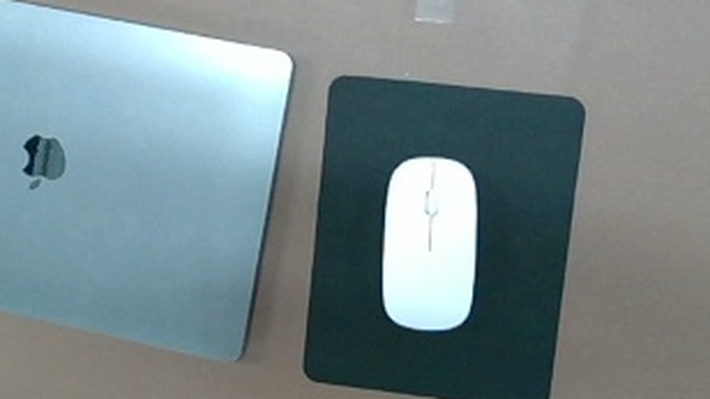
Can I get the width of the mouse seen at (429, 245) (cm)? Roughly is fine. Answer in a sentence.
The mouse seen at (429, 245) is roughly 6 cm across.
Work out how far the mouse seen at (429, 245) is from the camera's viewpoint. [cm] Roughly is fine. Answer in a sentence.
The distance between the lens and the mouse seen at (429, 245) is 57 cm.
